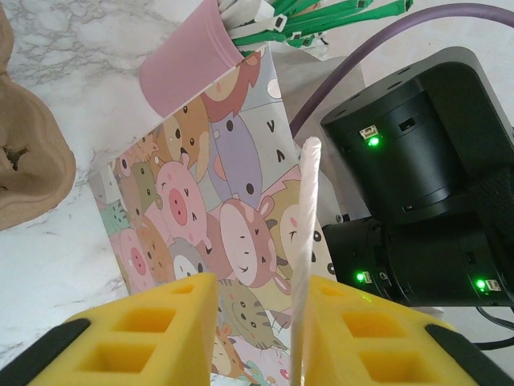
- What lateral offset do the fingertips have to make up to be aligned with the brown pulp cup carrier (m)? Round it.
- Just about 0.18 meters left.
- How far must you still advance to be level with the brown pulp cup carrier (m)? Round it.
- 0.16 meters from the fingertips.
